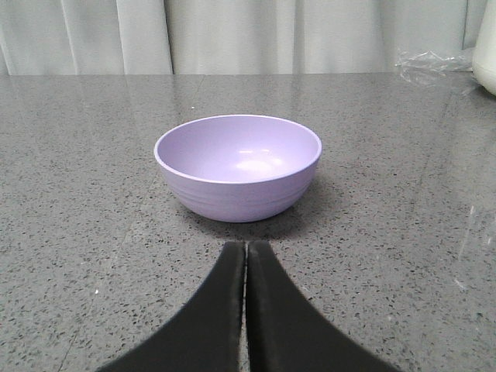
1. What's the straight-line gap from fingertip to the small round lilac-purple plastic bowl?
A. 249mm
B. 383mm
A.
